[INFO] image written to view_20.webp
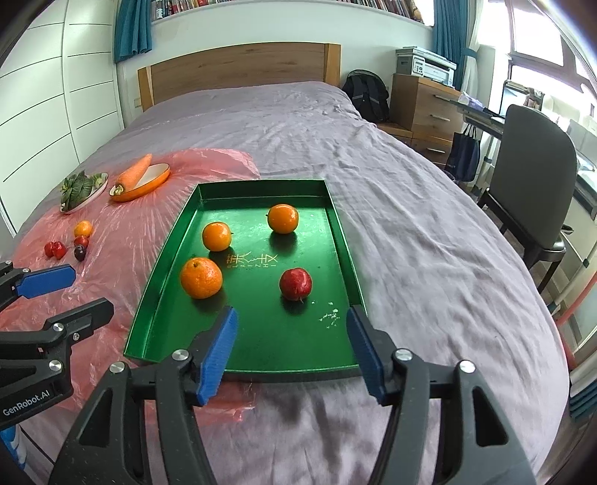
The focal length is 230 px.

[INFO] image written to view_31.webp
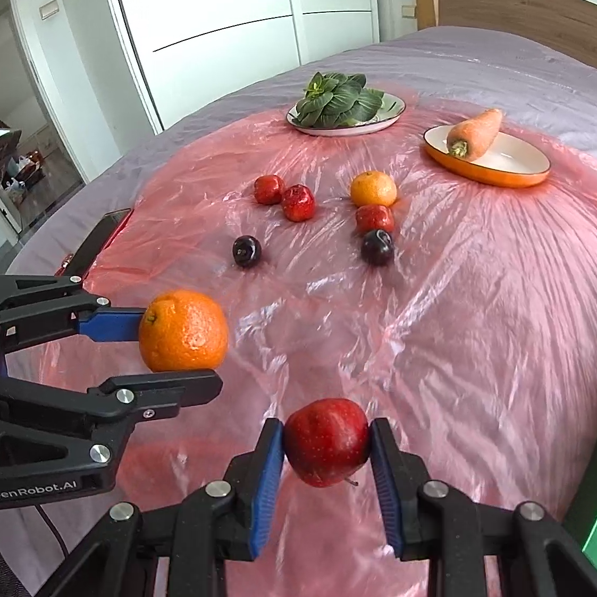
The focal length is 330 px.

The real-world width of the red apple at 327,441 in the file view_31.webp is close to 3.0 cm.
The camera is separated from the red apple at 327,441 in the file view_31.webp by 10.6 cm.
